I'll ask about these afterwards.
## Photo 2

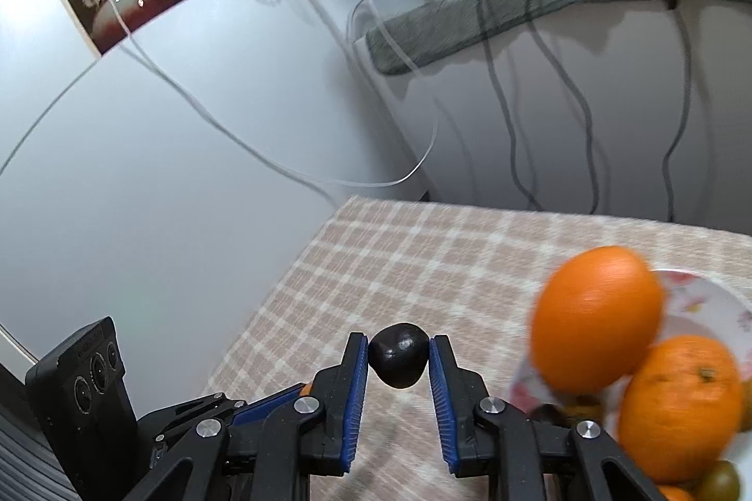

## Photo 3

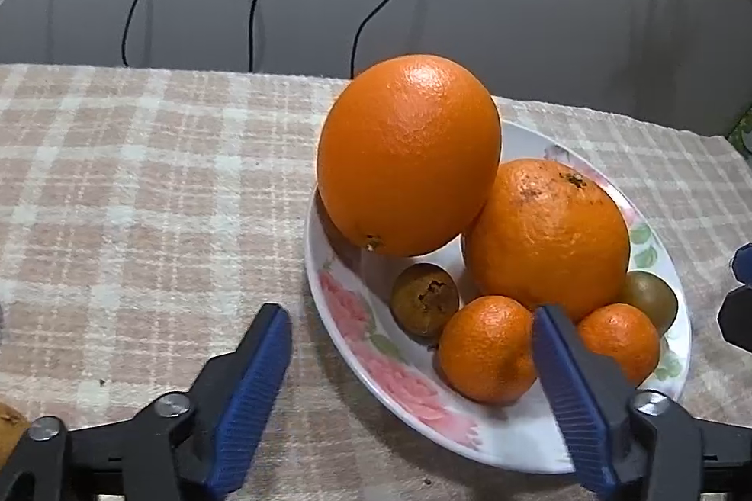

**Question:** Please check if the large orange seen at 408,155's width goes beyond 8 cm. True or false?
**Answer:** false

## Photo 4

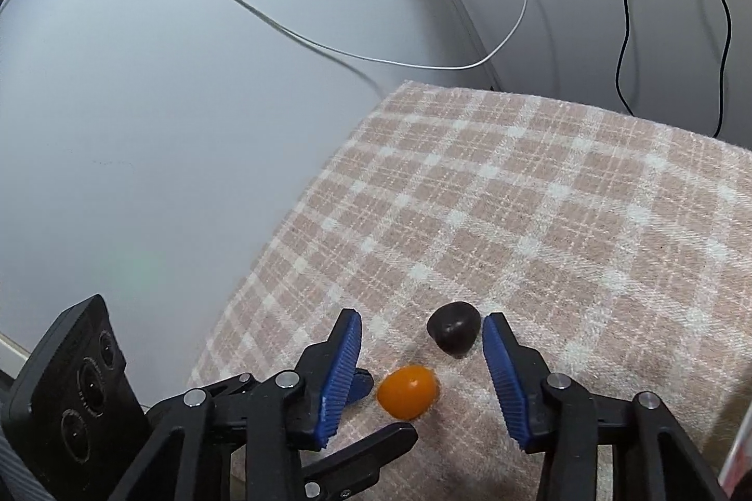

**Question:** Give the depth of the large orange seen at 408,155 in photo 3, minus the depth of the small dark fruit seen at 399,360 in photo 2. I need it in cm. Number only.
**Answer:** 2.4

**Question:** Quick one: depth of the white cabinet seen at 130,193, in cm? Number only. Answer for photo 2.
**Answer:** 26.6

